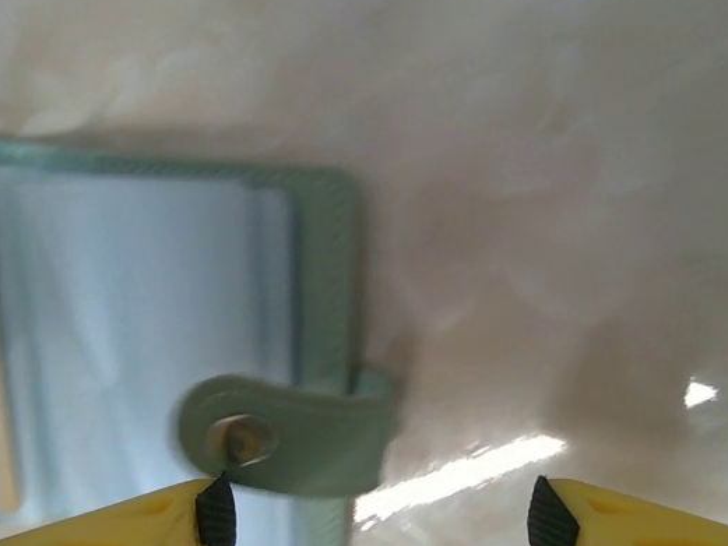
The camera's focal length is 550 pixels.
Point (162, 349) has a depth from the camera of 13.0cm.
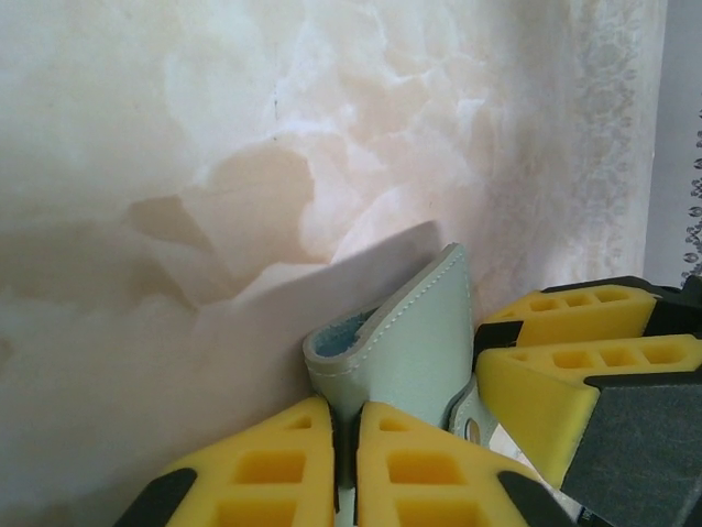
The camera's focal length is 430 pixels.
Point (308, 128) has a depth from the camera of 9.2cm.
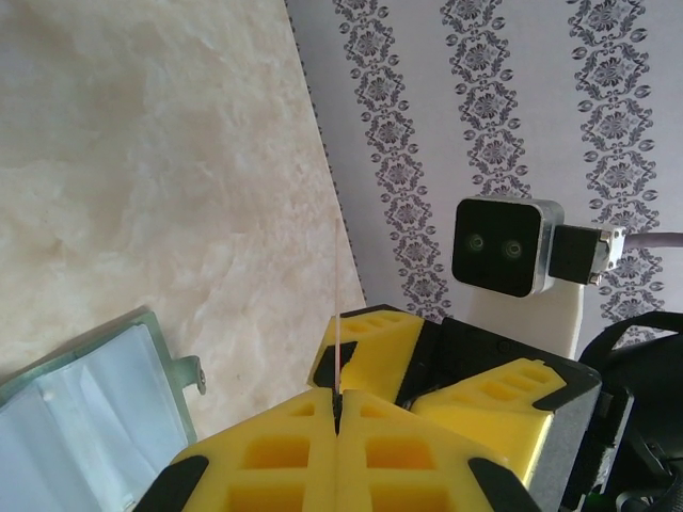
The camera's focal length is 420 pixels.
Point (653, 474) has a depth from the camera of 21.3cm.
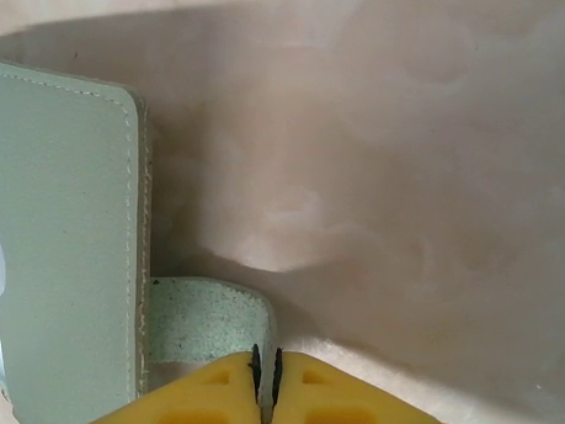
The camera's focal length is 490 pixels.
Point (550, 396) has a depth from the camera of 9.2cm.
